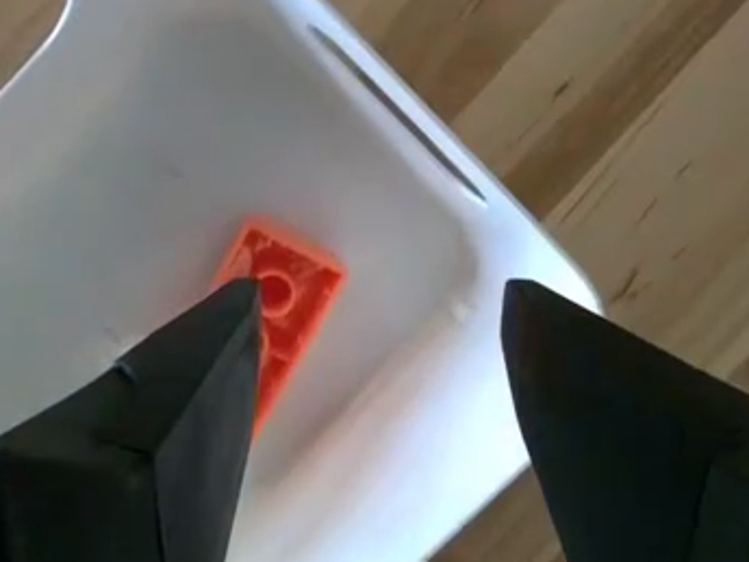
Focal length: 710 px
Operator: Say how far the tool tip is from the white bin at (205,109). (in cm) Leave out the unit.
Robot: 12.2
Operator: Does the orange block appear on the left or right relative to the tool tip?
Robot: left
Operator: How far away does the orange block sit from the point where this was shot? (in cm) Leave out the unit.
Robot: 21.0
